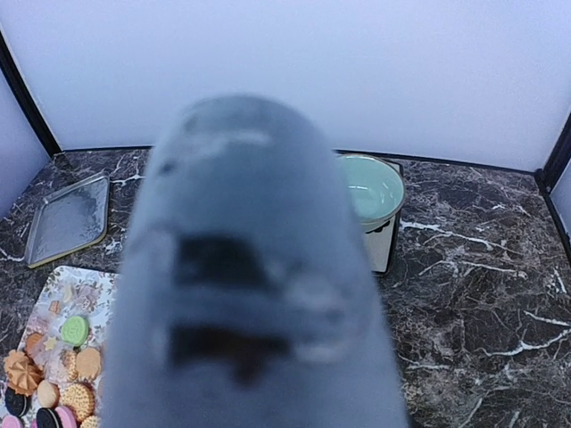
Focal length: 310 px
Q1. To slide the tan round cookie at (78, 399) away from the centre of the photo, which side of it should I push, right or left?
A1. Right

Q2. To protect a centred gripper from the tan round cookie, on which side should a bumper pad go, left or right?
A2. Left

